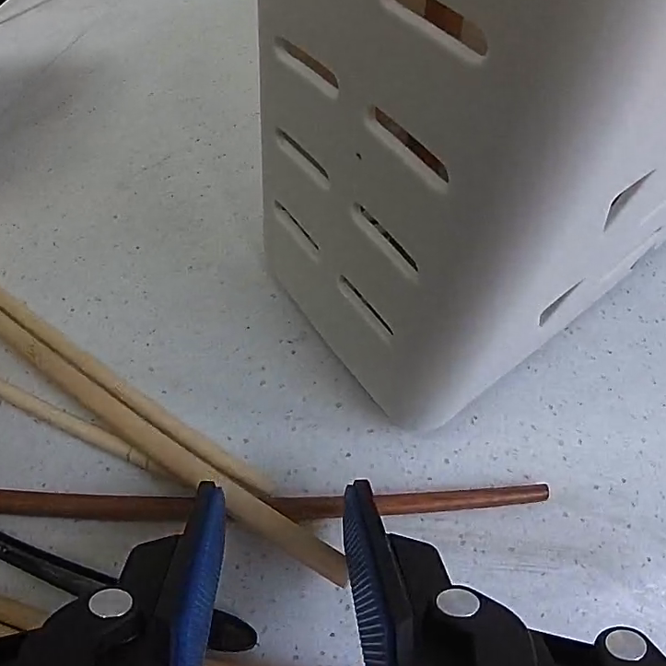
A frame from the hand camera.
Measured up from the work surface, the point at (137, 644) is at 57 mm.
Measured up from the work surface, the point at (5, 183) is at 0 mm.
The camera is 140 mm above the work surface.
